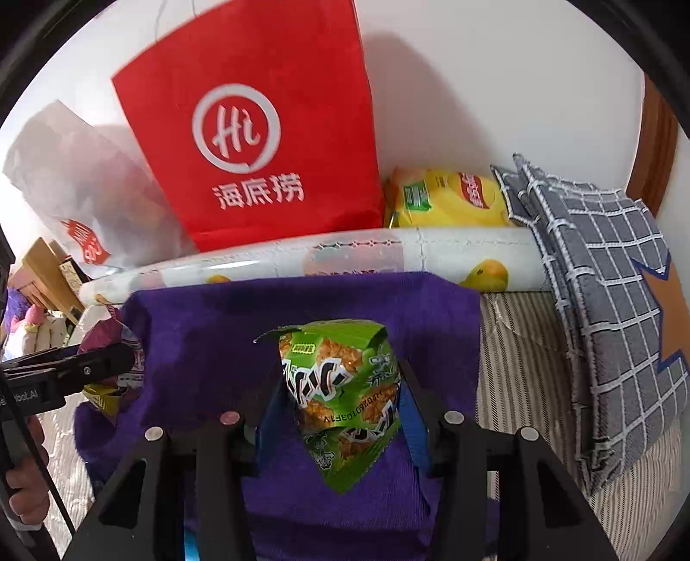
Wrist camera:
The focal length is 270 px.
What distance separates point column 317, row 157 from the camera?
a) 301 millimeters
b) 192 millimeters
b
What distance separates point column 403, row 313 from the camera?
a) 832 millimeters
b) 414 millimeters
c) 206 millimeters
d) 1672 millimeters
c
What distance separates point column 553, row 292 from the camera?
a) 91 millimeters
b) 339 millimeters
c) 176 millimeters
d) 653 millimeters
c
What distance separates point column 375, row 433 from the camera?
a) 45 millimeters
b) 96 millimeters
b
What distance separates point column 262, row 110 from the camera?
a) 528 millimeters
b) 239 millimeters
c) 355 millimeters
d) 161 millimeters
d
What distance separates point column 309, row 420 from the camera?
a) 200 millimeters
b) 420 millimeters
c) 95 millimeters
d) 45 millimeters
c
